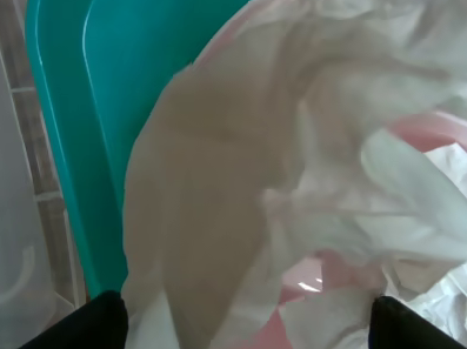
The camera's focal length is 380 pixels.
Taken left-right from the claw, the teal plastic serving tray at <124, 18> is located 0.050m to the left.
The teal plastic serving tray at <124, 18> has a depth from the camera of 0.153m.
